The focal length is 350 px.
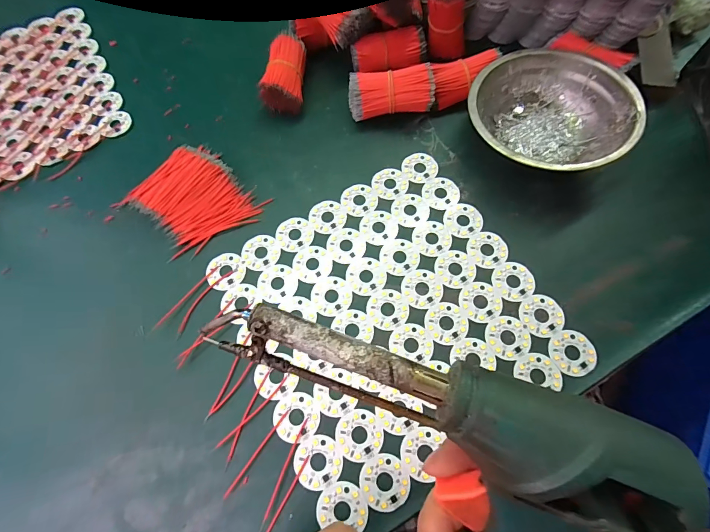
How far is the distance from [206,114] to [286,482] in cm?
33.1

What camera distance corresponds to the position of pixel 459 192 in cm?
29.6

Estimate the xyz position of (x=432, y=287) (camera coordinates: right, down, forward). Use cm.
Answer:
(5.8, 1.6, 26.6)

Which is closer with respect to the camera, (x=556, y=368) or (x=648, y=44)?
(x=556, y=368)

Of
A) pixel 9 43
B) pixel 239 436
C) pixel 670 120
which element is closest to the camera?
pixel 239 436

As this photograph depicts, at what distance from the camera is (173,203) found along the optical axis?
0.286 m

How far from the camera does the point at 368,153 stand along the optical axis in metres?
0.315

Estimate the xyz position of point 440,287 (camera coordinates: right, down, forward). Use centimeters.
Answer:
(6.5, 1.6, 26.6)

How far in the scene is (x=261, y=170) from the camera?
0.313 metres

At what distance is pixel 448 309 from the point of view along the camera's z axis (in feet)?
0.850

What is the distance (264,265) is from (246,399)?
0.327ft

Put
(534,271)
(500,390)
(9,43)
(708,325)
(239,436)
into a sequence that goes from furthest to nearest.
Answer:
(708,325) > (9,43) > (534,271) > (239,436) > (500,390)

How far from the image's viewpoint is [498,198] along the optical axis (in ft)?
0.965

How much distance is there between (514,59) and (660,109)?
14.6cm

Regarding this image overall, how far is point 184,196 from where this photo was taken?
0.953ft

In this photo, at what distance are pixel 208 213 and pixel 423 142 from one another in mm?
198

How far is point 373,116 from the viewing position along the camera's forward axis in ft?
1.037

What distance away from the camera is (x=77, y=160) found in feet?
1.056

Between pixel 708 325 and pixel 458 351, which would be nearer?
pixel 458 351

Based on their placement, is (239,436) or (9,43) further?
(9,43)

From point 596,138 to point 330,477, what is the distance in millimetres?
334

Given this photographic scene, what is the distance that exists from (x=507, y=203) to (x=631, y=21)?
0.202m

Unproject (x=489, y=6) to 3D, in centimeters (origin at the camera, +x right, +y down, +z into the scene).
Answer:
(12.7, -24.5, 32.9)
